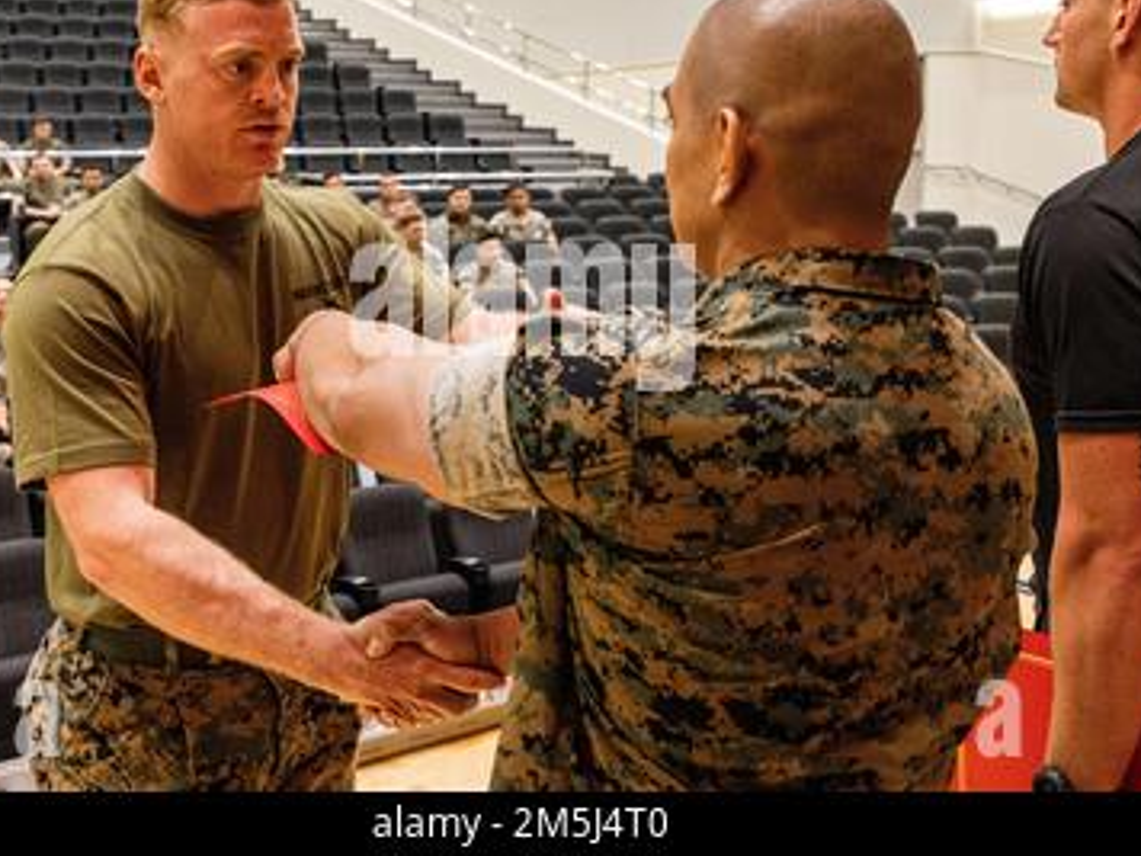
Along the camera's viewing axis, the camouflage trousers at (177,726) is 2.54 metres out.
